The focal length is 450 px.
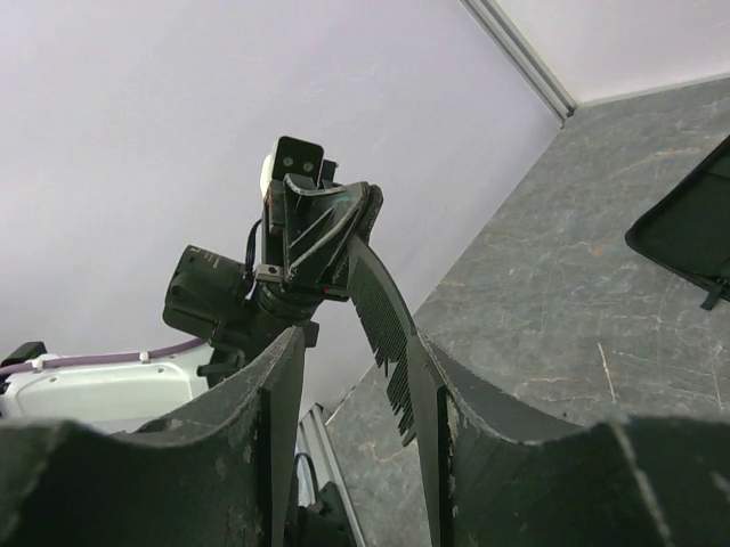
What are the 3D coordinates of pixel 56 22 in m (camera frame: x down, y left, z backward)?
(-0.352, 0.427, -0.616)

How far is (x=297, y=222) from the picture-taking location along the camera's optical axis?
1.051 ft

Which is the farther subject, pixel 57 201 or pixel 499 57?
pixel 499 57

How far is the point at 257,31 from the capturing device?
2.225ft

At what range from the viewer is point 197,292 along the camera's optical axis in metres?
0.361

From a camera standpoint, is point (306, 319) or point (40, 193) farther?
point (40, 193)

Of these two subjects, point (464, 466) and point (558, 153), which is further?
point (558, 153)

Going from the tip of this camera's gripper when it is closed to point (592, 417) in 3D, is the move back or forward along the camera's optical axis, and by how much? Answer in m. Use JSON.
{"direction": "forward", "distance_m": 0.247}

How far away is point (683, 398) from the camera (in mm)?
348

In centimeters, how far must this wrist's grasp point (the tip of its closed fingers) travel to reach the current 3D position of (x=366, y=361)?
66.0

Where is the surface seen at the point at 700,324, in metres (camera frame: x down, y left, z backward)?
(0.042, -0.286, -0.373)

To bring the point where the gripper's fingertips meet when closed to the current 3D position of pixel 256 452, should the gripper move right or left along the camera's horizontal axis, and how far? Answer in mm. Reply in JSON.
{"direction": "left", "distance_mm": 17}

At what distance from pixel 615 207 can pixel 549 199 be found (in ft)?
0.422

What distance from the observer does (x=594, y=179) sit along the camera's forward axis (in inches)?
23.93

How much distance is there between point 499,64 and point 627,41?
21.5 cm

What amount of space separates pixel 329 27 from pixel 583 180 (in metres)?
0.454

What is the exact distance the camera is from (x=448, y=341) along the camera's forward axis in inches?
25.11

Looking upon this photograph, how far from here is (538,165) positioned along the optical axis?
2.457 feet

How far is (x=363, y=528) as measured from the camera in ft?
1.742

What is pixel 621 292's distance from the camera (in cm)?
45.7

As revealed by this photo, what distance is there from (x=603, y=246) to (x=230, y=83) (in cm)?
57.6

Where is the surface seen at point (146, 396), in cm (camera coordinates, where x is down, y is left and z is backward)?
(10.8, 19.2, -39.3)

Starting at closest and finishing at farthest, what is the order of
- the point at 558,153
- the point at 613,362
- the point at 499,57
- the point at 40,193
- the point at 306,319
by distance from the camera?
the point at 306,319 < the point at 613,362 < the point at 40,193 < the point at 558,153 < the point at 499,57

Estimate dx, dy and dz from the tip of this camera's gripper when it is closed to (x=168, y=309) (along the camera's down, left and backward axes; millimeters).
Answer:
(8, 160, -220)

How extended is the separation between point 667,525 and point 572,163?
737mm

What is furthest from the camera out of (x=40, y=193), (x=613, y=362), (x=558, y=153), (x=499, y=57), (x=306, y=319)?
(x=499, y=57)

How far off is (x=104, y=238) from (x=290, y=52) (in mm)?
410
